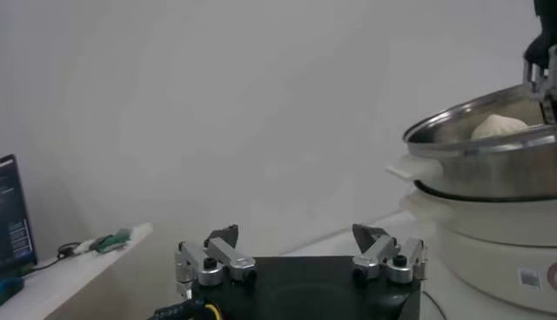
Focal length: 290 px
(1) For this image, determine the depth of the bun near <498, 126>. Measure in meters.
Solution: 0.425 m
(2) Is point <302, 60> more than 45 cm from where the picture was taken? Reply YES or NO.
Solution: YES
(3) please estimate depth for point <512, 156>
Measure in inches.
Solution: 11.0 in
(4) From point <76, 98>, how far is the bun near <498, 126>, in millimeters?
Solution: 855 mm
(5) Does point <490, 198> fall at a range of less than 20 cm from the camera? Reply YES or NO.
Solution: NO
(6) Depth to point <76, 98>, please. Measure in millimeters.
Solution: 672 mm
